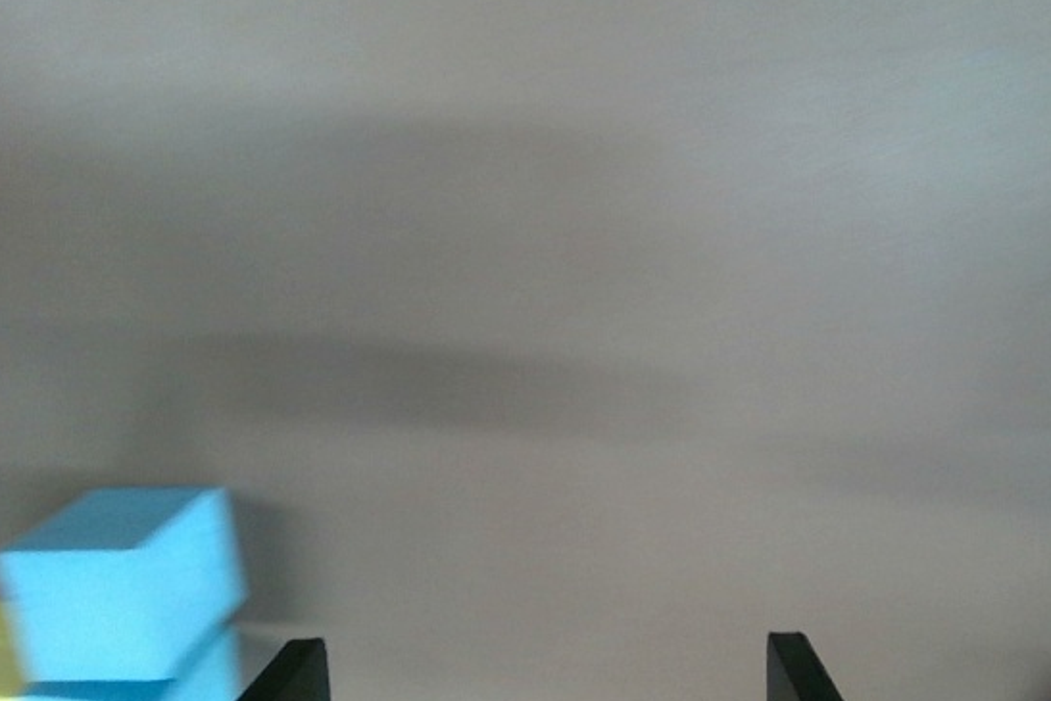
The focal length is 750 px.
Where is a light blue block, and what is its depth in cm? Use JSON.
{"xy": [125, 577], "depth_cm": 29.2}
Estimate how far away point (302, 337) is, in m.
0.319
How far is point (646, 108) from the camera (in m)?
0.283
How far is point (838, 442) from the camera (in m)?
0.321
